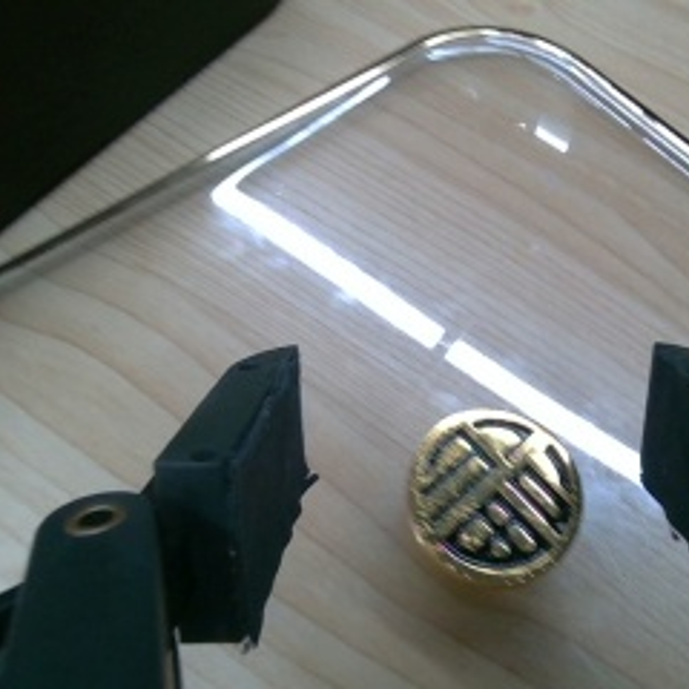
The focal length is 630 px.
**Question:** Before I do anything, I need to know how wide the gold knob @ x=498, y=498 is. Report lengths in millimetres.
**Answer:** About 32 millimetres.

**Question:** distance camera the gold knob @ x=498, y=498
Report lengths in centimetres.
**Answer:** Its depth is about 11.8 centimetres.

